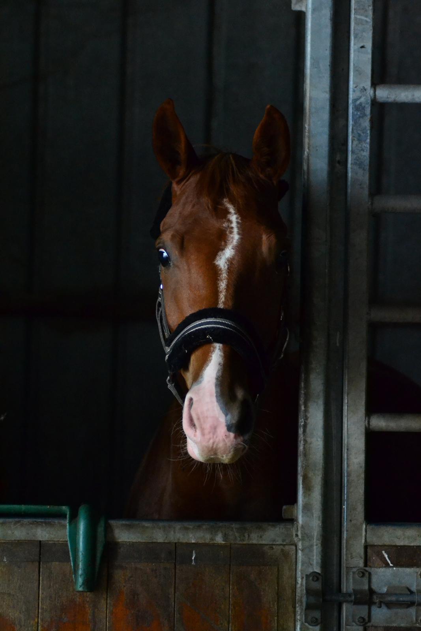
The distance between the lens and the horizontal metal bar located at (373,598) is 1.8 metres.
